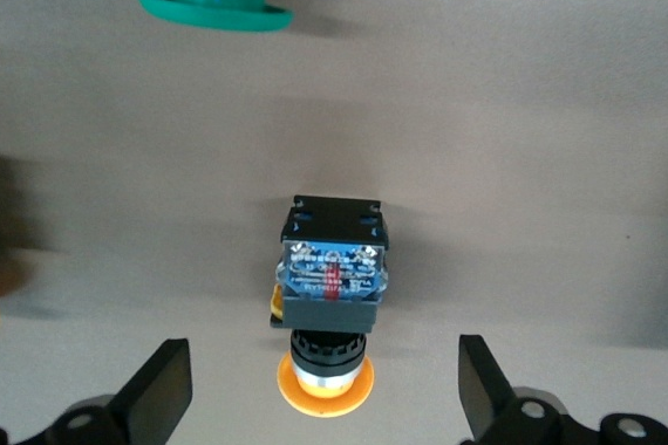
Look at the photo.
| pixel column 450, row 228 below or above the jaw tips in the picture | above |
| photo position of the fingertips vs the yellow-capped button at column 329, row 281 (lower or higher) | lower |
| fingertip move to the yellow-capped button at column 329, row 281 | 0.2 centimetres right / 2.8 centimetres up / 1.3 centimetres back |
